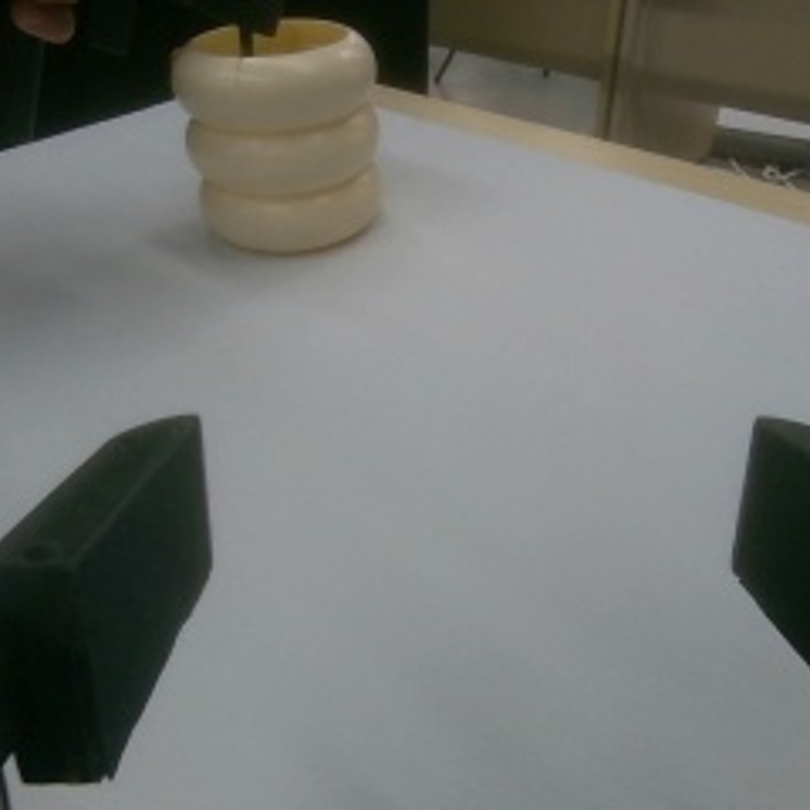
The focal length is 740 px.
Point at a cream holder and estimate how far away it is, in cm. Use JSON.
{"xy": [281, 129], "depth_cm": 34.6}
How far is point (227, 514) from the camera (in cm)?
25.1
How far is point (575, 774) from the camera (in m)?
0.180
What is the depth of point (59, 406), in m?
0.298
